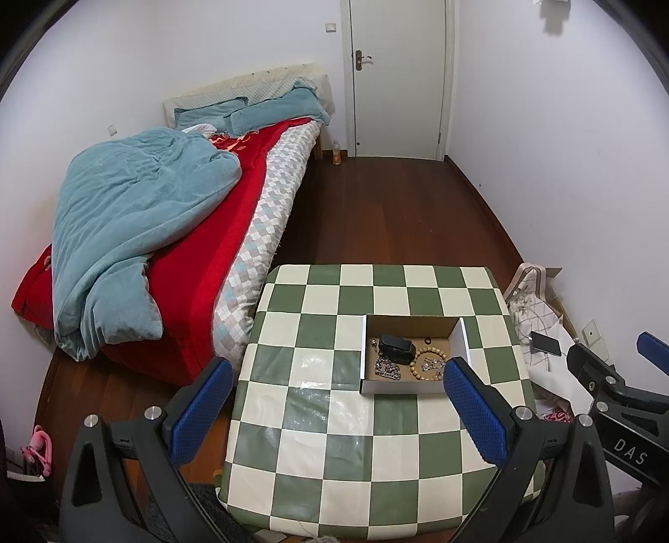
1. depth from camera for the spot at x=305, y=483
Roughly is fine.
30 cm
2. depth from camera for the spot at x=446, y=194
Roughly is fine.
169 cm
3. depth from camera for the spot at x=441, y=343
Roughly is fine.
46 cm
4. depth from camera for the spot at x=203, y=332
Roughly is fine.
48 cm
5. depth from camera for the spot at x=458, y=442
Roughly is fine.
33 cm
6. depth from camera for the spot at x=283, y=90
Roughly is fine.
161 cm
